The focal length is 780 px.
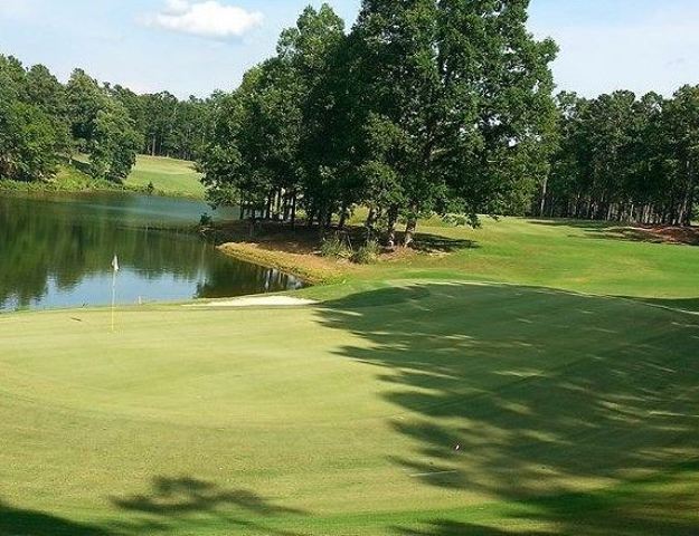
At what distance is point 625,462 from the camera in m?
12.8

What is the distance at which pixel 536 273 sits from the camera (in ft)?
167

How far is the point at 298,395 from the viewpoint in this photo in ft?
48.6

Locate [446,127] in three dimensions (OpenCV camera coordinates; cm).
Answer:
(691, -997, 5519)

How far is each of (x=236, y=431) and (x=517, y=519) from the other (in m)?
5.00

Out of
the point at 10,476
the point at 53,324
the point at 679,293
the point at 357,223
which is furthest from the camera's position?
the point at 357,223

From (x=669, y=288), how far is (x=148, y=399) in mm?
36139

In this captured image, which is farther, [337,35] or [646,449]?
[337,35]

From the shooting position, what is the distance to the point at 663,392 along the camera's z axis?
1738 cm

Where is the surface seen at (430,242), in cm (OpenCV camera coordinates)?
(628, -196, 6066)

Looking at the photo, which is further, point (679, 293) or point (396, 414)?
point (679, 293)

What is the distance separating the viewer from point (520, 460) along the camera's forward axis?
12.8 m

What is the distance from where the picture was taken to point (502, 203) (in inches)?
2256

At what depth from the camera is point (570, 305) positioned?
89.8 feet

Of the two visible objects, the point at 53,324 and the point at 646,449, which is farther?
the point at 53,324

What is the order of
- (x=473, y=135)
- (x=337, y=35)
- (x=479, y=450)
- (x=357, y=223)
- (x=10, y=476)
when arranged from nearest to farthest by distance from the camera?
(x=10, y=476) → (x=479, y=450) → (x=473, y=135) → (x=337, y=35) → (x=357, y=223)

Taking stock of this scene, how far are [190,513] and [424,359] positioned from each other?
947 cm

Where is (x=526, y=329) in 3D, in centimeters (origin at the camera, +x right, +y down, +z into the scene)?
(518, 182, 2280)

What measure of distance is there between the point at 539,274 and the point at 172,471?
4208cm

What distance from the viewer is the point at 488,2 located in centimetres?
5362

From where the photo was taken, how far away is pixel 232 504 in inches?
407

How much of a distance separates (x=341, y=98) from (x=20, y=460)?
170ft

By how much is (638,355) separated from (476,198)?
121 ft
